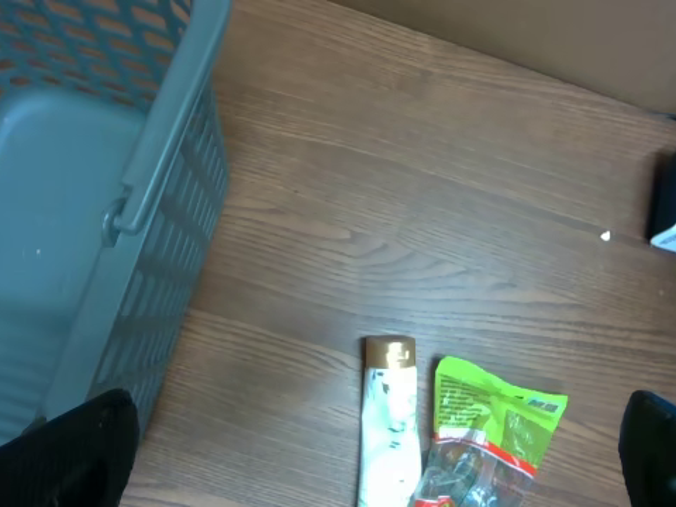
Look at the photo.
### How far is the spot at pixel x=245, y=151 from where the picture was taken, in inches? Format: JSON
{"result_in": 19.3}

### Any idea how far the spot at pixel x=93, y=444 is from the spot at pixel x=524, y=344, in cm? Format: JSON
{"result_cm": 46.3}

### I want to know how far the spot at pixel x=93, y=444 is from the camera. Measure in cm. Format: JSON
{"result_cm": 8.5}

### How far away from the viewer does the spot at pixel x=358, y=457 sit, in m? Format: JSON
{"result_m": 0.447}

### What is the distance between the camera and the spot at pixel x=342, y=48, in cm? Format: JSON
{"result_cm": 51.6}

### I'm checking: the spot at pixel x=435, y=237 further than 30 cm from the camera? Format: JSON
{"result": true}

